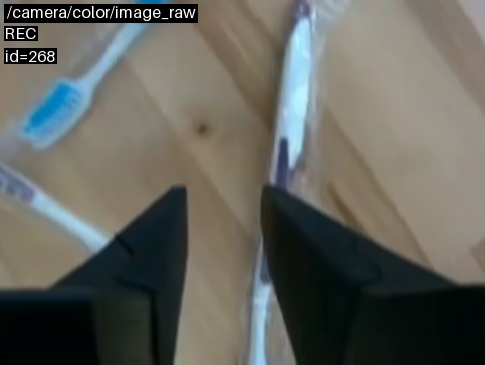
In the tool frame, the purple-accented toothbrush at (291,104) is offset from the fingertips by 0.028 meters to the right, 0.011 meters up and 0.063 meters forward.
